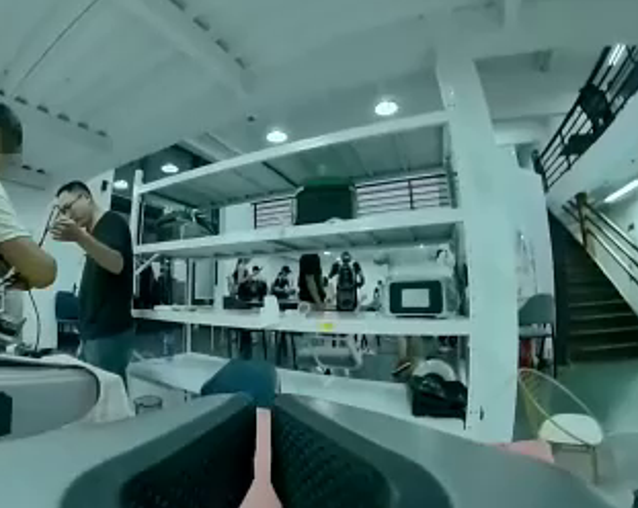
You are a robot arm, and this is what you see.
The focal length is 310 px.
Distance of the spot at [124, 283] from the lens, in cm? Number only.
145.1
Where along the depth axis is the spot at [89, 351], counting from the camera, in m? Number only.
1.297
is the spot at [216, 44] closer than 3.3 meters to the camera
Yes
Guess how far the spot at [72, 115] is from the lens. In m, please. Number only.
2.376
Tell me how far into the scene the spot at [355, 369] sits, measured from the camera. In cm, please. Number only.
213.2
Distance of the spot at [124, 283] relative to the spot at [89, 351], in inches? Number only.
16.0
